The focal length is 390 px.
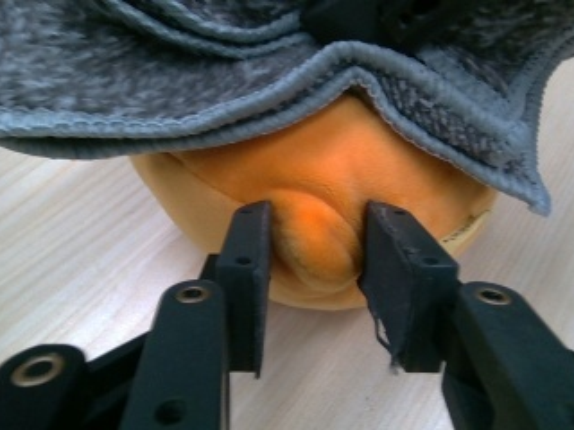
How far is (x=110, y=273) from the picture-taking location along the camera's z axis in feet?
0.56

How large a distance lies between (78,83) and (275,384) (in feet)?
0.39

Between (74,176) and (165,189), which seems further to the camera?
(74,176)

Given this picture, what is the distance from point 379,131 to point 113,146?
67 millimetres

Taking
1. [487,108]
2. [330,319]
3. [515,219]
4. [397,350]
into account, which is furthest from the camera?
[515,219]

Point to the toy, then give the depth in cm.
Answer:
(318, 239), 9.1 cm

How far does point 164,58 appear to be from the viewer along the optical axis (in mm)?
94

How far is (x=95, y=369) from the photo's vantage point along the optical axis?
6.1cm

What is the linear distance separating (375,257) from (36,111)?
0.08 m

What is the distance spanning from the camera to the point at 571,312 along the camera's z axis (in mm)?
165

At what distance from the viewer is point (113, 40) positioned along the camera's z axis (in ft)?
0.30

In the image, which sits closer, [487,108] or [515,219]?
[487,108]

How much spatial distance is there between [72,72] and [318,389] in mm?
129

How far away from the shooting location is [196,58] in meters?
0.10

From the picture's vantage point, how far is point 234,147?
10.8 cm

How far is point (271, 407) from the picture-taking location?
0.14 metres

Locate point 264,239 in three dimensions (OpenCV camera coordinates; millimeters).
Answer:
(-5, 5, 80)

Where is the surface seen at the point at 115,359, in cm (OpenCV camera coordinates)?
(-2.8, 2.4, 6.3)
